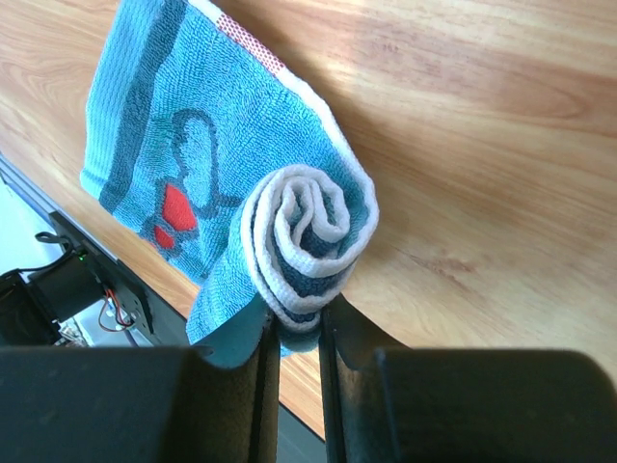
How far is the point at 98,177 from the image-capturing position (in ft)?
0.636

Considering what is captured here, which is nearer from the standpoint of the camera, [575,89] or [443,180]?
[575,89]

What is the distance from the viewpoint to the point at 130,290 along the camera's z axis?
1.273ft

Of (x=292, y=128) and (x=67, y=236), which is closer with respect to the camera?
(x=292, y=128)

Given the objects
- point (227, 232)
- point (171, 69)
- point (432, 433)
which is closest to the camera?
point (432, 433)

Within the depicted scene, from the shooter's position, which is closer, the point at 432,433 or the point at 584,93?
the point at 432,433

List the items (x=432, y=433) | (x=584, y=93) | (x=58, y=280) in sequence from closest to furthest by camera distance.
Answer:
(x=432, y=433) → (x=584, y=93) → (x=58, y=280)

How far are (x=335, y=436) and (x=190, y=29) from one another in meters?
0.137

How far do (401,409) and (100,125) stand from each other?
0.190 meters

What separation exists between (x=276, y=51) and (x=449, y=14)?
0.062m

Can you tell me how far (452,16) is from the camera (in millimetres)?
92

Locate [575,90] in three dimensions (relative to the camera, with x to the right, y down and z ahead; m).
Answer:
(0.062, -0.032, 0.084)

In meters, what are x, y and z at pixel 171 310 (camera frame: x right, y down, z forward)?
(-0.126, 0.076, 0.353)

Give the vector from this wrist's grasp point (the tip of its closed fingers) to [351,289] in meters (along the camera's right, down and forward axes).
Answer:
(0.022, 0.007, 0.020)

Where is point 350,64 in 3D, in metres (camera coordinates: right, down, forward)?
(0.014, -0.052, 0.116)

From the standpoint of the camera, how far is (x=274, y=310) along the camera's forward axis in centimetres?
10.4

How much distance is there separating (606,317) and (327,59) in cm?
11.2

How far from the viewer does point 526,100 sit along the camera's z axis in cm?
9.1

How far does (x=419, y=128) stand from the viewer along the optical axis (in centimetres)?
11.2

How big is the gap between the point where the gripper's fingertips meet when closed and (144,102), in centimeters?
10.2

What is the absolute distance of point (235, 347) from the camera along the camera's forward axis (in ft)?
0.250

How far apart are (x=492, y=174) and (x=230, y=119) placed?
3.65 inches

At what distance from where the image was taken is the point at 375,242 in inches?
5.76

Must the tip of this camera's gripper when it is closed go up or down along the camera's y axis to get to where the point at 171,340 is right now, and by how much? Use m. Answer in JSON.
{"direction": "down", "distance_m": 0.097}

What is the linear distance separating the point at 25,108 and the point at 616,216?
0.449 meters

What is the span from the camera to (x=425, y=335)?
0.501 feet

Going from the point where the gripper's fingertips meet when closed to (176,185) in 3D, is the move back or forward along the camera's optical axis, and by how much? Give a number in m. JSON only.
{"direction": "forward", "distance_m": 0.028}
